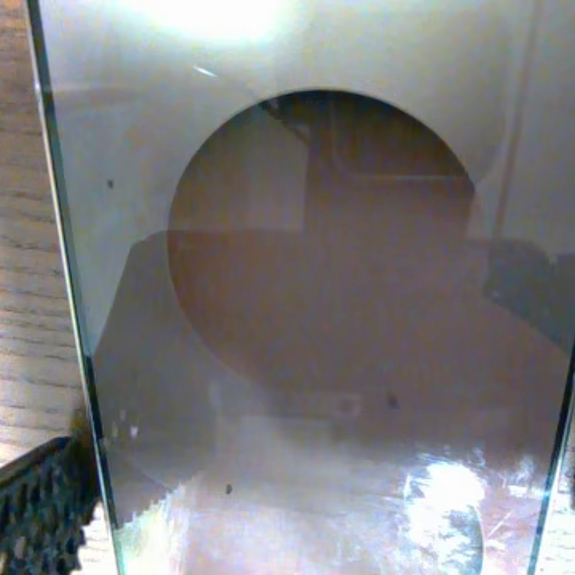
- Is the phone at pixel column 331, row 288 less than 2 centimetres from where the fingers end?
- no
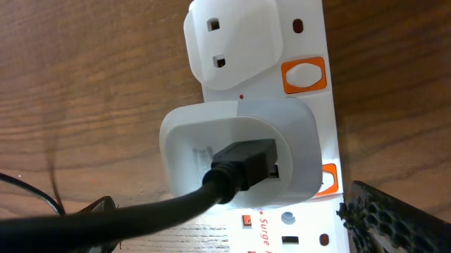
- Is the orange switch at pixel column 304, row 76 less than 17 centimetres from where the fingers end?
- yes
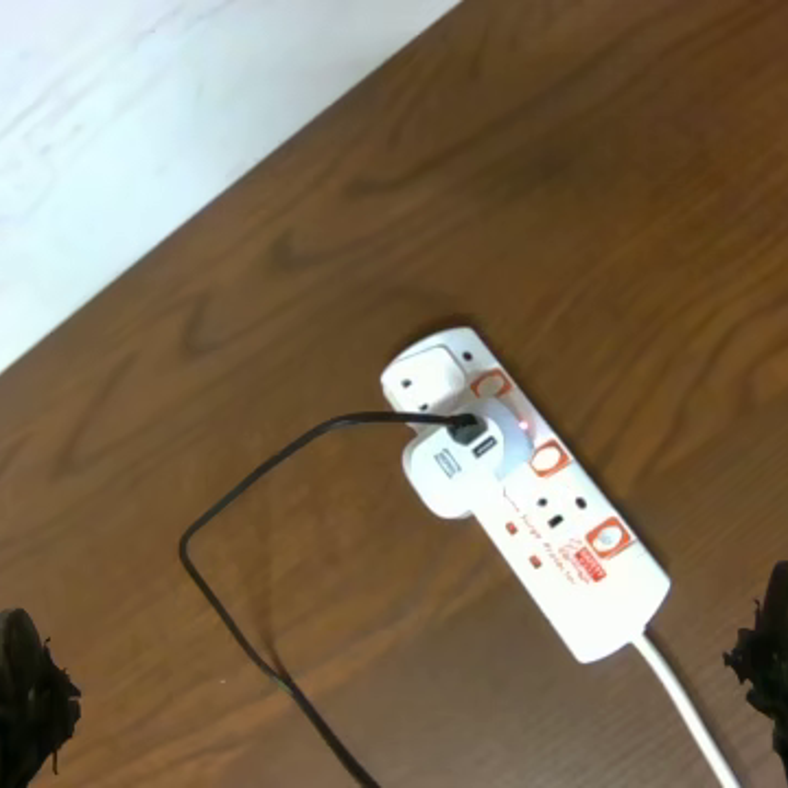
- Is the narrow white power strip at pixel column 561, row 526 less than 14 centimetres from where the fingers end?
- no
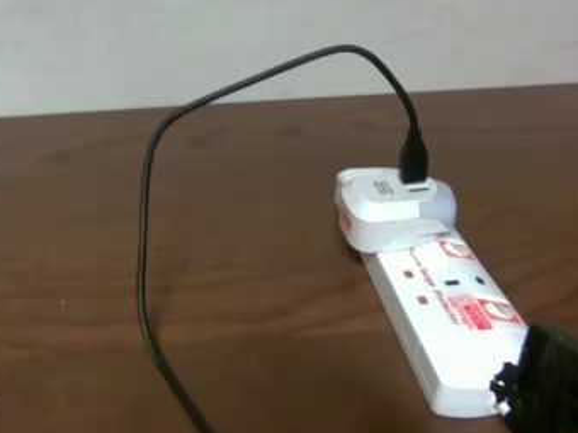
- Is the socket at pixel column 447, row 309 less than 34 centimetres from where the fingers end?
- yes
